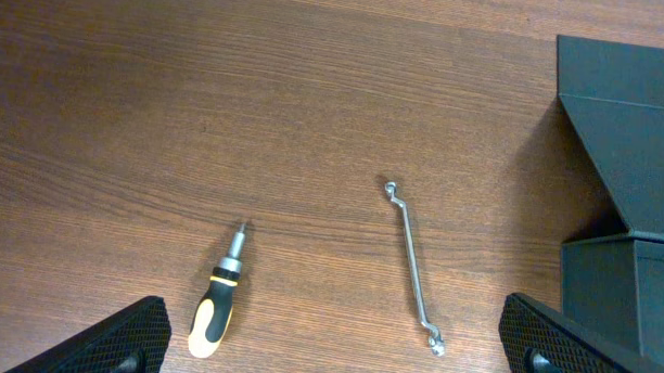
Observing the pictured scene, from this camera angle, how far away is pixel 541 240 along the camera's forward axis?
0.348 metres

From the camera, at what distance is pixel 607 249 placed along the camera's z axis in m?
0.289

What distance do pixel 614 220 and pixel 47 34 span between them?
2.106 feet

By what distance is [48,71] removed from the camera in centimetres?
38.2

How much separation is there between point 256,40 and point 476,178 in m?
0.284

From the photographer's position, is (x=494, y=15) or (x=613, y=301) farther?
(x=494, y=15)

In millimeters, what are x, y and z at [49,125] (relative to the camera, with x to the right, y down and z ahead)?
(-293, -64, 367)

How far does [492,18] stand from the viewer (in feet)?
1.346

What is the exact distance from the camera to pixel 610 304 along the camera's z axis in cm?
27.9

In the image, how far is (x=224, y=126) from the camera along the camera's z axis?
1.216ft

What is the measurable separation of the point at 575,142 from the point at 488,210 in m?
0.129

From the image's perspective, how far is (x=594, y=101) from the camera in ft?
1.259

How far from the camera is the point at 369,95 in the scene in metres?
0.383

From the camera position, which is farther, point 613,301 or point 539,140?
point 539,140

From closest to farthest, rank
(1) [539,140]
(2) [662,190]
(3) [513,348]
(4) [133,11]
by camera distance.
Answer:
(3) [513,348] < (2) [662,190] < (1) [539,140] < (4) [133,11]

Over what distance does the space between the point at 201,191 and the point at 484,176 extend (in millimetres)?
290

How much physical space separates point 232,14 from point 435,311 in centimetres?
38.7

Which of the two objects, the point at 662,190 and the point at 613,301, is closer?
the point at 613,301

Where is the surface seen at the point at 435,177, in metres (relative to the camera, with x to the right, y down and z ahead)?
(0.107, -0.009, 0.362)

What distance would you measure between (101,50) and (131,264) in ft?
0.786

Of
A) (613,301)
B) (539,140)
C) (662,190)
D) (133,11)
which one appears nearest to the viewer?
(613,301)

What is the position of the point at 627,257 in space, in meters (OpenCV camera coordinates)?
(0.232, 0.056, 0.270)

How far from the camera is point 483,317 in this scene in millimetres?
329
